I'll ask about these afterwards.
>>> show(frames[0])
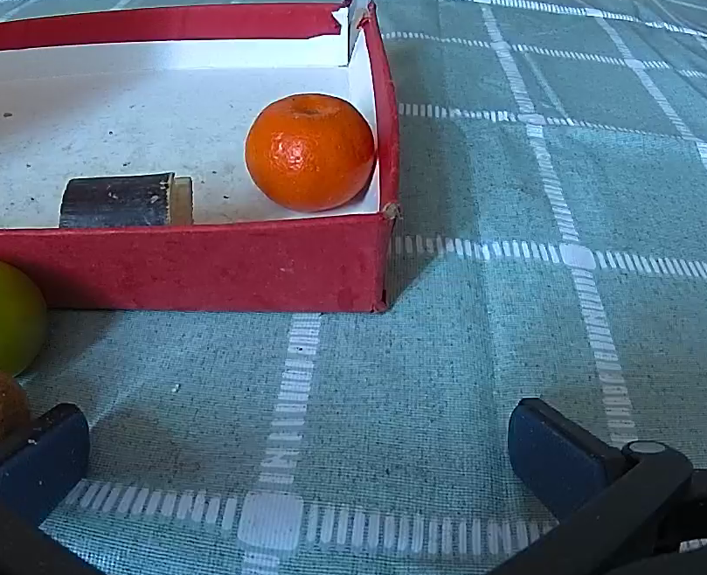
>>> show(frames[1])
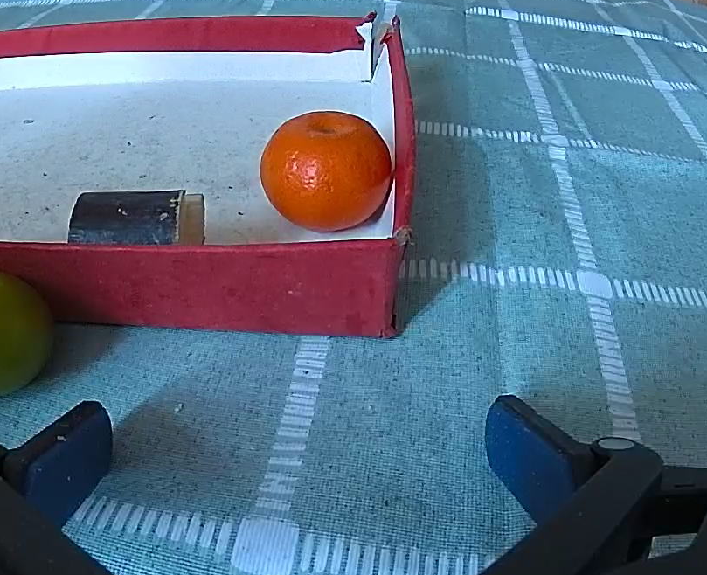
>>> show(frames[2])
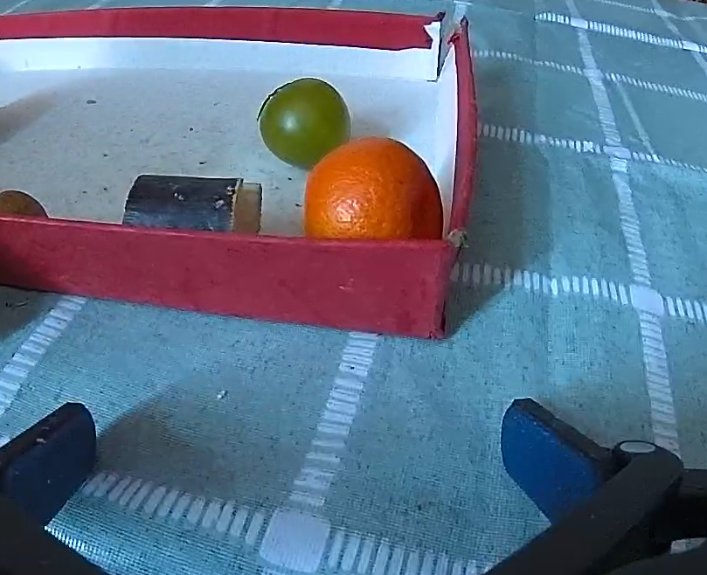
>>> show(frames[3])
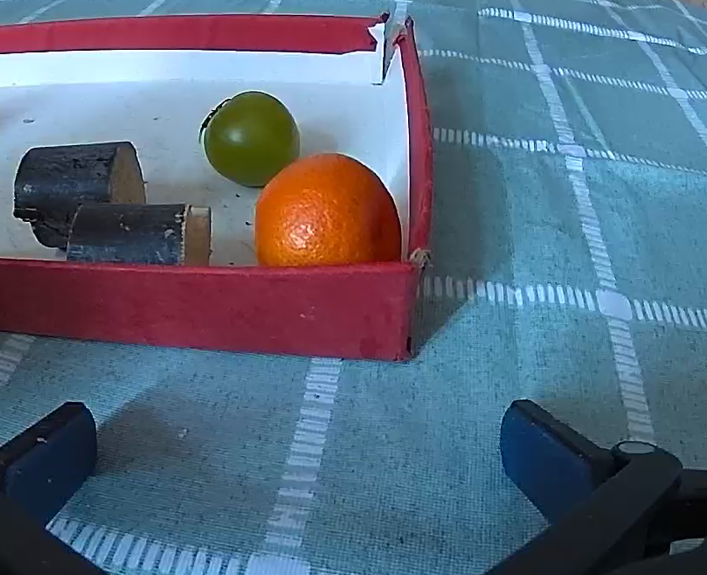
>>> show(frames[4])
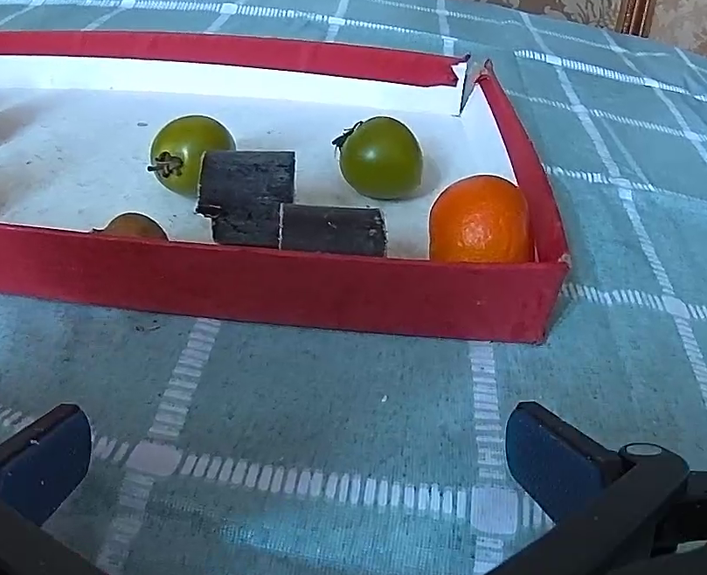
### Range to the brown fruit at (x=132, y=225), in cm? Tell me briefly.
20.3 cm, roughly.

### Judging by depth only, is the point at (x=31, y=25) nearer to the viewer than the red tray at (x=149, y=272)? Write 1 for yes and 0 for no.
0

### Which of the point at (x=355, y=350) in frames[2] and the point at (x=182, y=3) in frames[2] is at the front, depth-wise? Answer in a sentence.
That's the point at (x=355, y=350) in frames[2].

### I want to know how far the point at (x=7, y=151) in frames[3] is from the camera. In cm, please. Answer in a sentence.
That's 25.5 cm.

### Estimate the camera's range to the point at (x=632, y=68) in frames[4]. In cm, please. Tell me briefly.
52.5 cm from the camera.

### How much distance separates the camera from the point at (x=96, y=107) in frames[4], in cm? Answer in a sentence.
It's about 31.8 cm away.

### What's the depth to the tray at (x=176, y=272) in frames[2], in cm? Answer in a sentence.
It's about 17.7 cm away.

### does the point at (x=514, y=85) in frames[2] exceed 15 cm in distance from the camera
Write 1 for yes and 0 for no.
1

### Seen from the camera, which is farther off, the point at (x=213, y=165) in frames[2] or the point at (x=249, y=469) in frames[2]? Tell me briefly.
Probably the point at (x=213, y=165) in frames[2].

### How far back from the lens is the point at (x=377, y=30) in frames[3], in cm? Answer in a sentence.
Its depth is about 30.1 cm.

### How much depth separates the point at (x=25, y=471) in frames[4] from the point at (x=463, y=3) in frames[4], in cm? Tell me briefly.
Approximately 51.3 cm.

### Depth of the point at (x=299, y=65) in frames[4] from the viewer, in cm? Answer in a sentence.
That's 34.2 cm.

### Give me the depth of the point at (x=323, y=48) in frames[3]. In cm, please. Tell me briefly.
Somewhere near 30.5 cm.

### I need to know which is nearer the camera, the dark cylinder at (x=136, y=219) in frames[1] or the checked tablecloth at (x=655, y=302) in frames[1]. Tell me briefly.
The dark cylinder, it seems.

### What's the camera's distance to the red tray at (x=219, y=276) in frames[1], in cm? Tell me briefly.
Close to 17.0 cm.

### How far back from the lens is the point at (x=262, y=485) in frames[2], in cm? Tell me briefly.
Around 14.7 cm.

